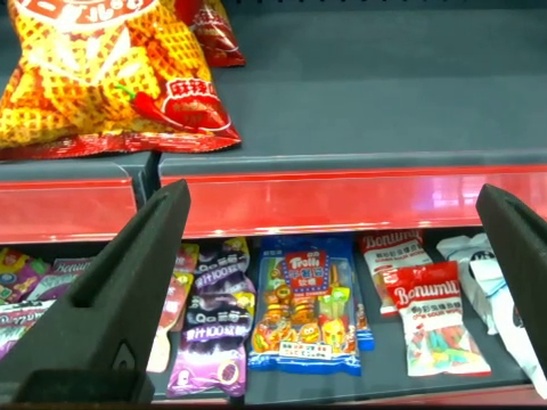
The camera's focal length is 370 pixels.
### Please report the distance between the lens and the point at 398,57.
About 322 mm.

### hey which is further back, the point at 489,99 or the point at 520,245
The point at 489,99.

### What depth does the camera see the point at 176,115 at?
About 222 mm.

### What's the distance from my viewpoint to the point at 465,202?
About 227 mm.

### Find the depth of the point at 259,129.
About 248 mm.

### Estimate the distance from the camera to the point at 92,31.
About 207 mm.

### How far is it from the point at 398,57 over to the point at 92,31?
About 240 mm.

